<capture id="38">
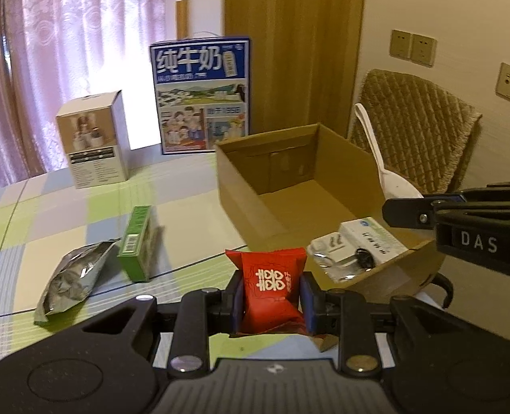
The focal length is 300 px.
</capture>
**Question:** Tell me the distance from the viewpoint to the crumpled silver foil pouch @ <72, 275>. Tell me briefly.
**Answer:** 36.8 cm.

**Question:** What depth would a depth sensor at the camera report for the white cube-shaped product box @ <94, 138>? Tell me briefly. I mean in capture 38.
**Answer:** Approximately 56.0 cm.

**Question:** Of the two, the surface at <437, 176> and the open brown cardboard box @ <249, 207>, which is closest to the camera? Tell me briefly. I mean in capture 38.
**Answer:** The open brown cardboard box @ <249, 207>, it seems.

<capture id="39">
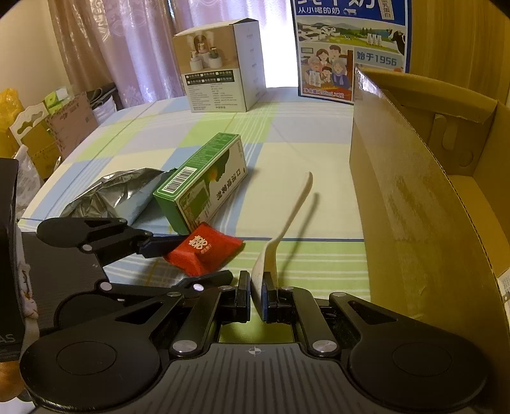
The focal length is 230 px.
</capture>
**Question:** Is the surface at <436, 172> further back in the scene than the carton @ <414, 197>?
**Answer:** No

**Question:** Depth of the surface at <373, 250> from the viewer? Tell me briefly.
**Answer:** Estimated at 17.4 cm.

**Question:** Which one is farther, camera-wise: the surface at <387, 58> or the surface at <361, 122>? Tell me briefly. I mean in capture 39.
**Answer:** the surface at <387, 58>

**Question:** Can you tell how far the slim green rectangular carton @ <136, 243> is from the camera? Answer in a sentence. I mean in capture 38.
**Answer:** The camera is 40.6 cm from the slim green rectangular carton @ <136, 243>.

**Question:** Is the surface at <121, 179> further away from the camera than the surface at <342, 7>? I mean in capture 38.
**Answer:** No

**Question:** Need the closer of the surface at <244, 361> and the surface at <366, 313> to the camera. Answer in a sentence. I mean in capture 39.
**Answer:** The surface at <244, 361> is the nearer one.

